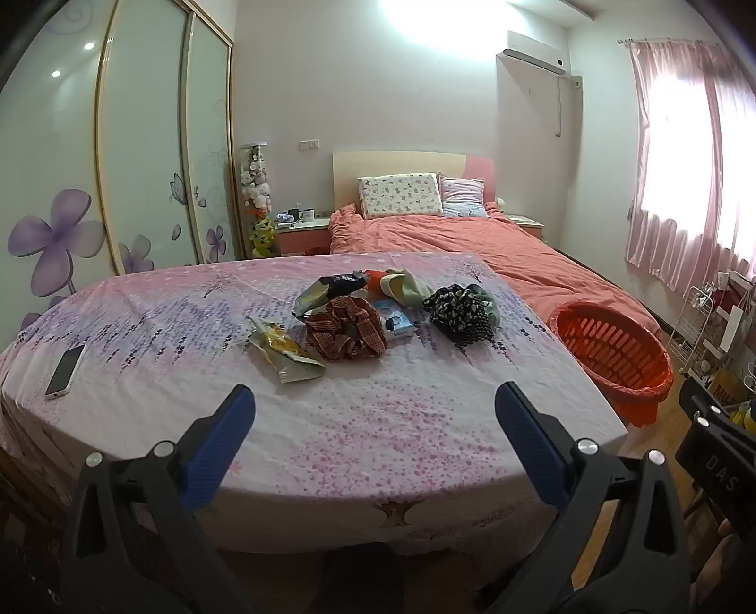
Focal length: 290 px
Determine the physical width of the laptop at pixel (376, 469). Not visible.
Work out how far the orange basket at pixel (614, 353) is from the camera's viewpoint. 453 mm.
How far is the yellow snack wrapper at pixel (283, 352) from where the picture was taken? 316 mm.
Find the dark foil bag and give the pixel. (326, 290)
